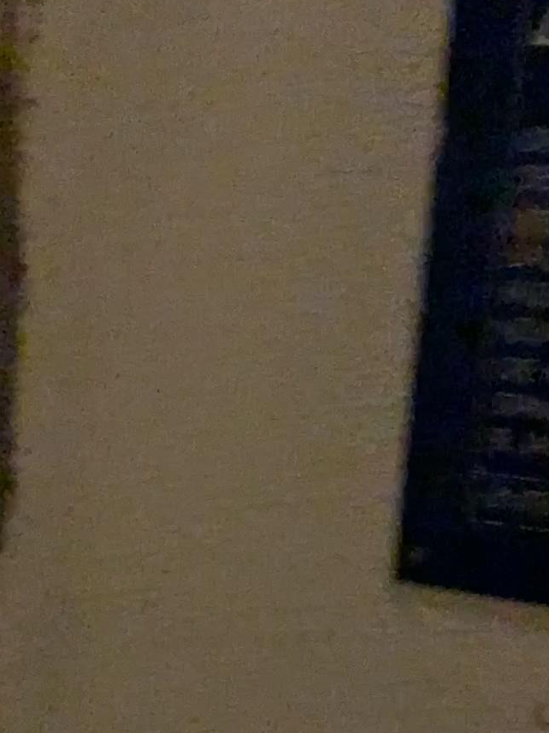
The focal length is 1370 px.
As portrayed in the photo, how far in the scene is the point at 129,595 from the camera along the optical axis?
2.00ft

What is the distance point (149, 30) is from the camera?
0.61m

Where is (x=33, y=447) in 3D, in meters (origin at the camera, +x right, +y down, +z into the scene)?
(-0.11, 0.04, 0.63)

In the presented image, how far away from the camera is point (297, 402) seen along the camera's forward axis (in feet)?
1.90

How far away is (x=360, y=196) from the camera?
22.3 inches

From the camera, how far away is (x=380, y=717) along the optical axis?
0.56m

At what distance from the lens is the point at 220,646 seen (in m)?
0.59

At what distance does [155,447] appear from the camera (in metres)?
0.61

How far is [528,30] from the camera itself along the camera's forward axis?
54 cm

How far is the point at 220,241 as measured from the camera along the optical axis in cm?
59
